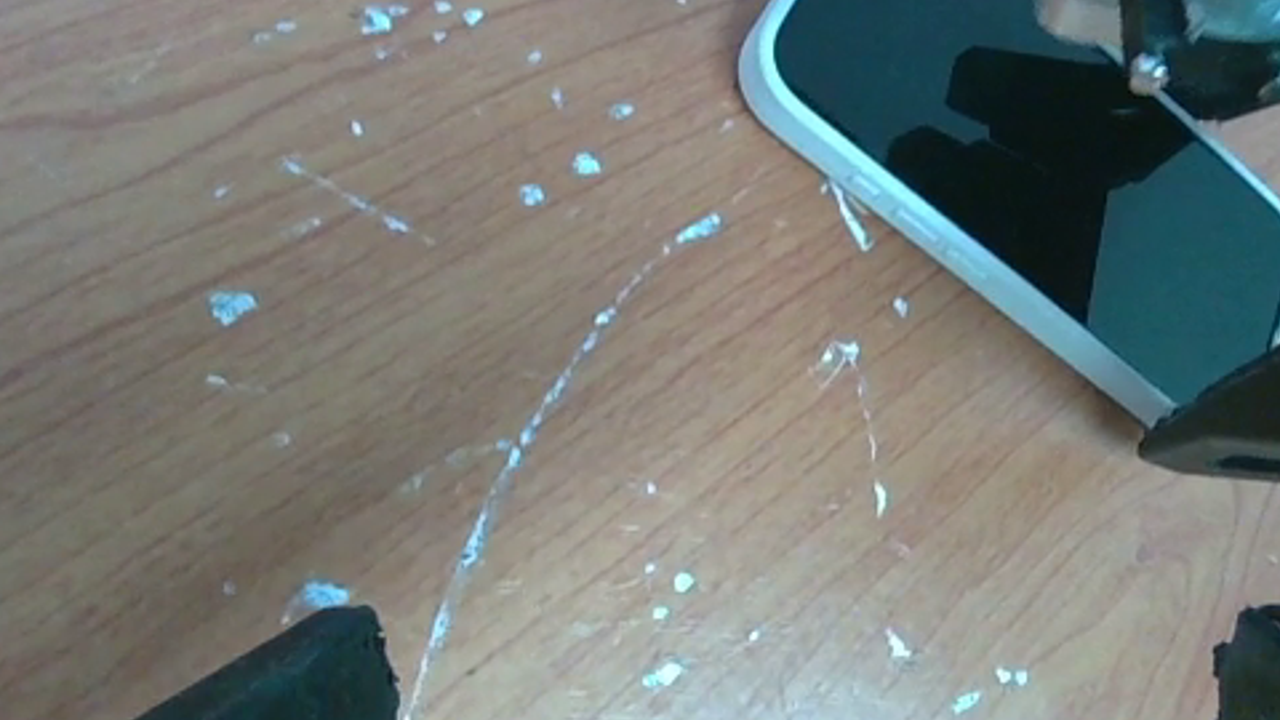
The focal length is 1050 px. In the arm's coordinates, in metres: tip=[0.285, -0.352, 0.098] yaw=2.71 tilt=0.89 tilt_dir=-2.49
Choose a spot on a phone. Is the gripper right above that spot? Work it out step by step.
Phone: pixel (1025, 161)
Spot straight below the gripper: (530, 662)
Error right in the picture: about 0.098 m
Error up in the picture: about 0.105 m
Picture right, in the arm's axes = (cos(yaw), sin(yaw)) = (cos(2.71), sin(2.71)) = (-0.908, 0.418)
Picture up, in the arm's axes = (-sin(yaw), cos(yaw)) = (-0.418, -0.908)
Move = error right * picture right + error up * picture up = 0.098 * (-0.908, 0.418) + 0.105 * (-0.418, -0.908) = (-0.133, -0.054) m
Target = tip + move = (0.285, -0.352) + (-0.133, -0.054) = (0.152, -0.406) m
Length of the move = sqrt((-0.133)^2 + (-0.054)^2) = 0.144 m
Lined up (within 0.02 m)? 0.144 >= 0.02, so no
